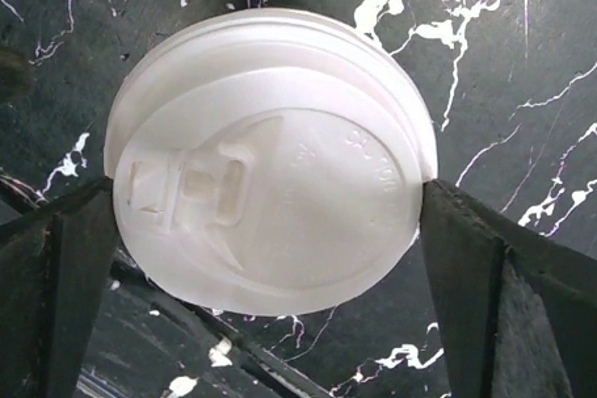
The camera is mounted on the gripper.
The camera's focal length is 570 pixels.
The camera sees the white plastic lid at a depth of 5 in.
